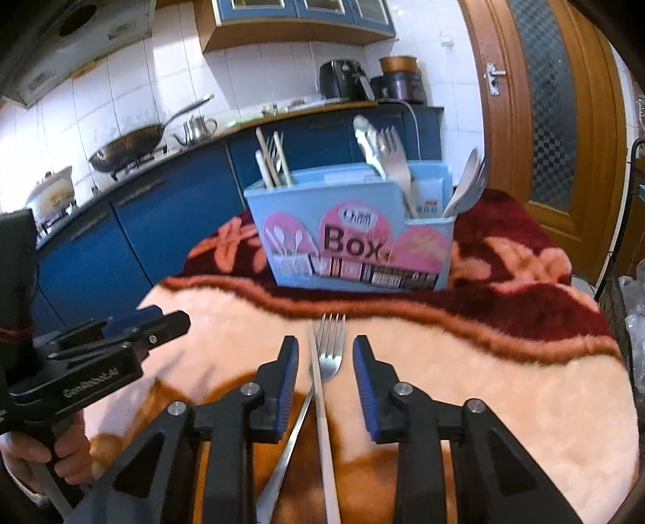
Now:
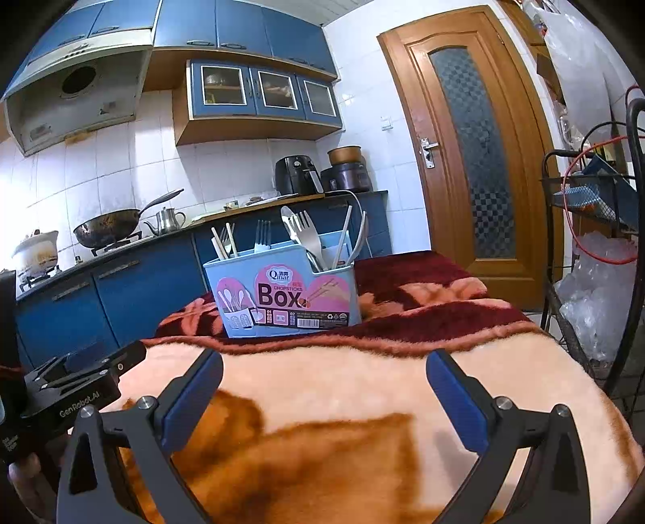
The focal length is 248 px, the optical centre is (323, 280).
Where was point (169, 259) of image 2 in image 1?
[199, 173]
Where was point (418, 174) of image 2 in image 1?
[479, 98]
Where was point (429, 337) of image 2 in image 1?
[528, 333]
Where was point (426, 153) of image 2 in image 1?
[491, 79]
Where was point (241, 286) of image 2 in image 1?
[300, 225]
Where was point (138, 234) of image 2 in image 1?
[163, 148]
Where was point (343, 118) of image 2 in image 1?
[396, 27]
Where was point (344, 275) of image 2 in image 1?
[444, 228]
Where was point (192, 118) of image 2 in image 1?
[219, 23]
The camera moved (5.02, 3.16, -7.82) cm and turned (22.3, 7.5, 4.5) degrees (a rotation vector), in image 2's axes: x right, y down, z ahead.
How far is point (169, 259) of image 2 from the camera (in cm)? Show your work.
Same point in image 1: (199, 173)
Lens distortion: too large to triangulate
Depth ≈ 69.3 cm
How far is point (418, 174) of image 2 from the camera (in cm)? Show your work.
Same point in image 1: (479, 98)
Lens distortion: too large to triangulate
Depth ≈ 134.0 cm
